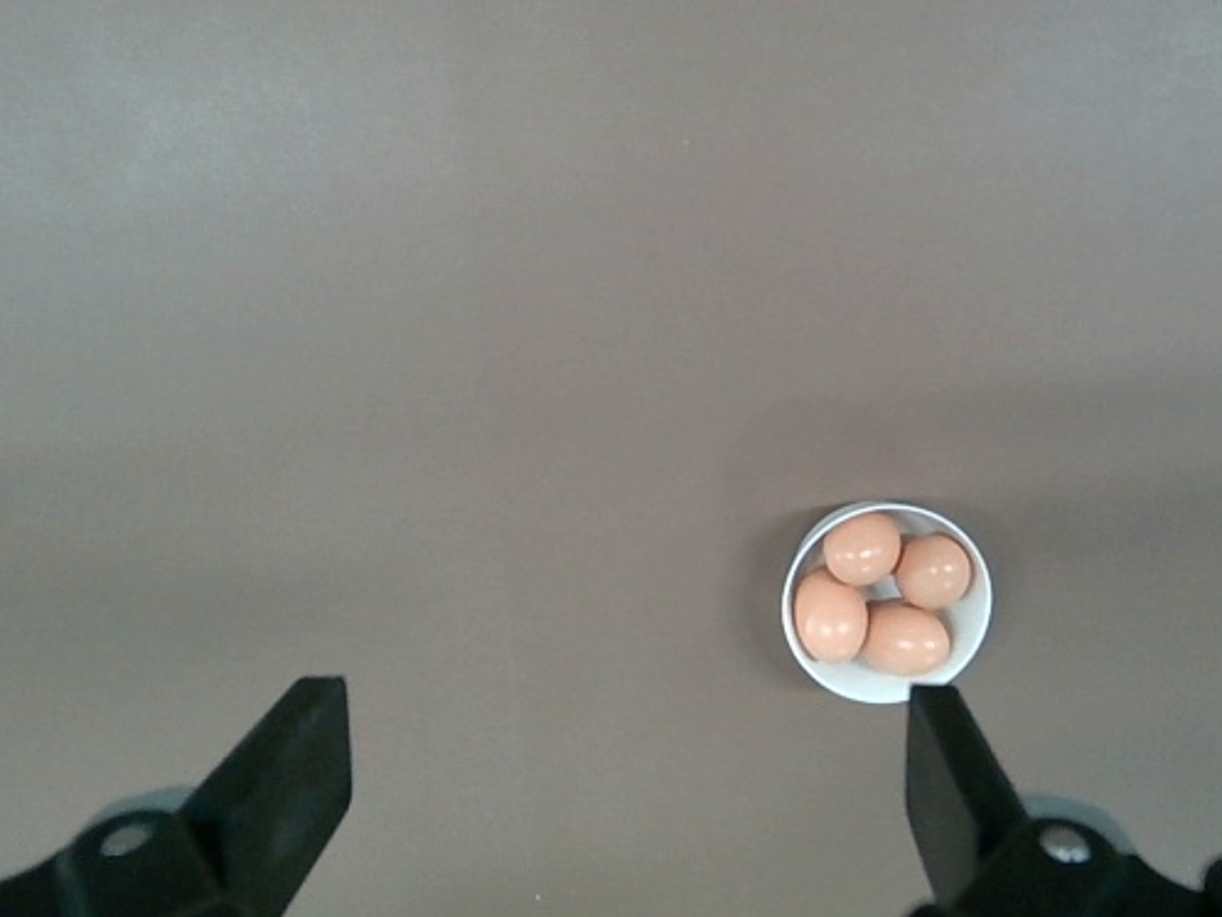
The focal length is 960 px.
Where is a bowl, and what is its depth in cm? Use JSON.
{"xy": [849, 679], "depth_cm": 54.2}
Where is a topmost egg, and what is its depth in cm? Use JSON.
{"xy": [866, 544], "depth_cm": 52.5}
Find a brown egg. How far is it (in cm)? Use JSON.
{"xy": [827, 610], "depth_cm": 53.3}
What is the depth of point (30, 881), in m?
0.106
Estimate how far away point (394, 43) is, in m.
0.527
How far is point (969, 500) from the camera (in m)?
0.575
